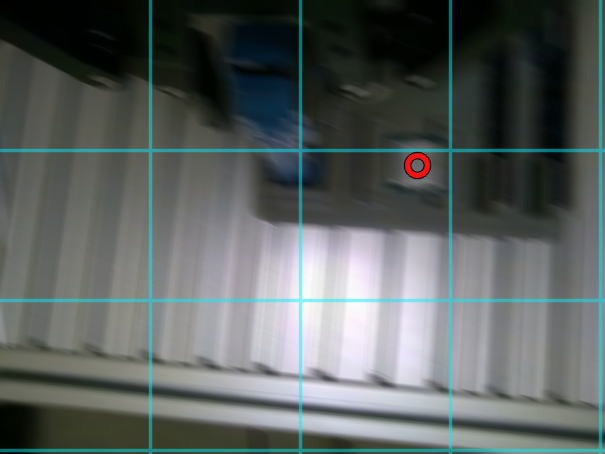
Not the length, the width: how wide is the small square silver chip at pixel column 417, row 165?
Maybe 3.5 cm.

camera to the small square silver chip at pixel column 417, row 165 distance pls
Its depth is about 24.3 cm.

